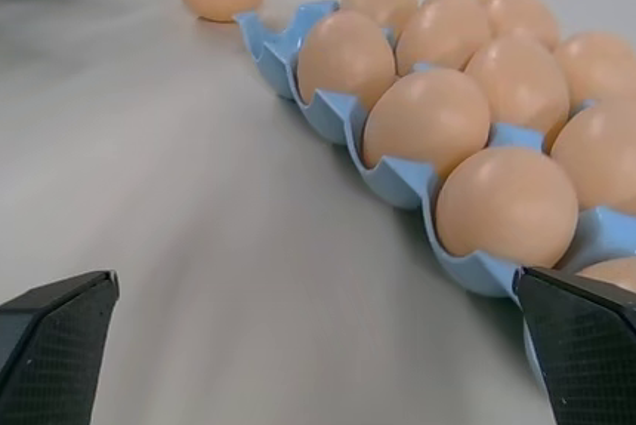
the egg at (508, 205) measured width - 4.1 centimetres
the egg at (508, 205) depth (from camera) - 16.7 centimetres
